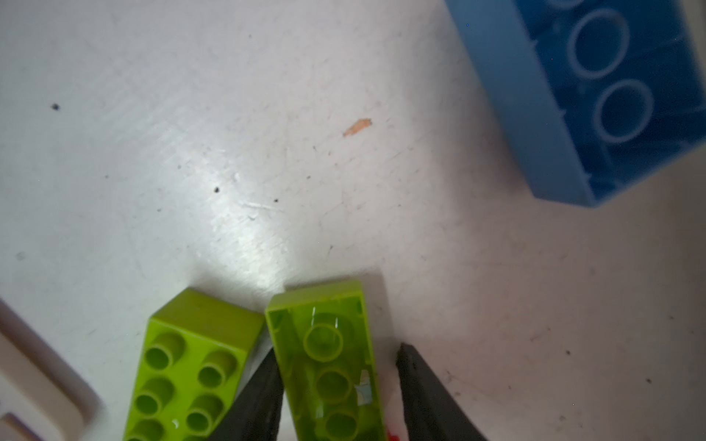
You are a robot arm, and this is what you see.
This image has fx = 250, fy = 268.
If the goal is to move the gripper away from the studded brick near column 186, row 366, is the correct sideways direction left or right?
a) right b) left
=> a
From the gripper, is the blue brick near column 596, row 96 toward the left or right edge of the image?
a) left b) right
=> b
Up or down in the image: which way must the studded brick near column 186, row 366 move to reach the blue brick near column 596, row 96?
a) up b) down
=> a
